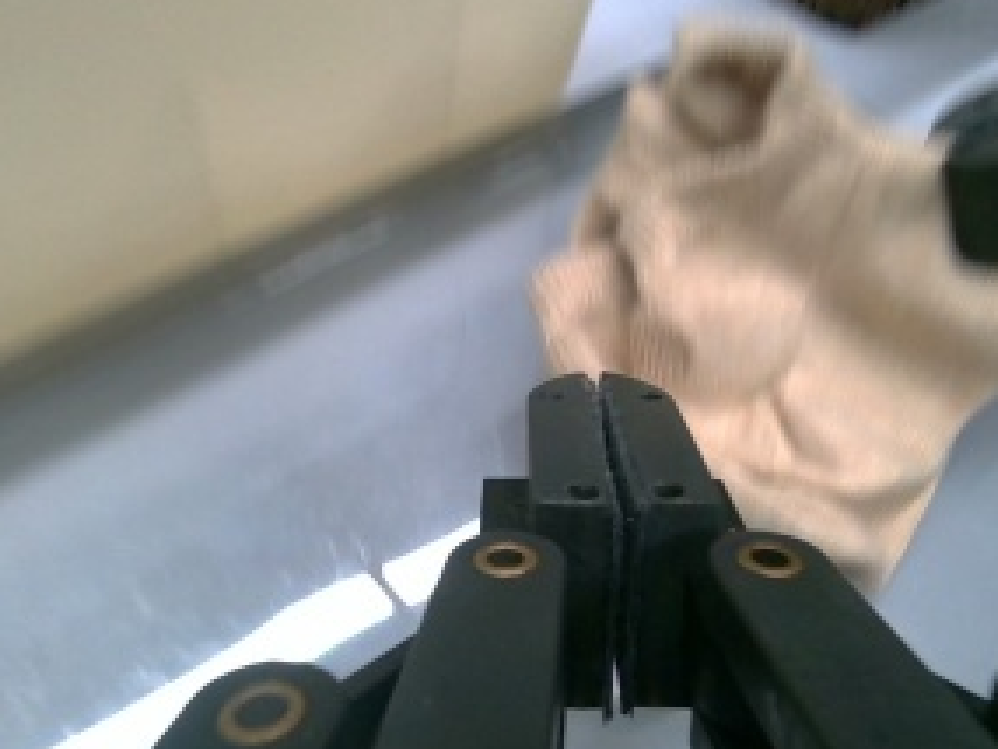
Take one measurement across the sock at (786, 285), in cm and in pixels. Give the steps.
Actual span ~ 7.3 cm
Edge pixels: (612, 147), (963, 425)
Apparent span = sqrt((963 - 612)**2 + (425 - 147)**2) = 448 px
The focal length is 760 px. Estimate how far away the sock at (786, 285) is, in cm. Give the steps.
Depth = focal length * actual span / apparent span = 760 * 7.3 / 448 = 12.4 cm
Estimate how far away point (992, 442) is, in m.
0.160
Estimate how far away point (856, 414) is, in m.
0.122
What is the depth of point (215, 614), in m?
0.121
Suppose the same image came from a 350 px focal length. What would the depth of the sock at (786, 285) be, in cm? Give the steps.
Depth = focal length * actual span / apparent span = 350 * 7.3 / 448 = 5.7 cm
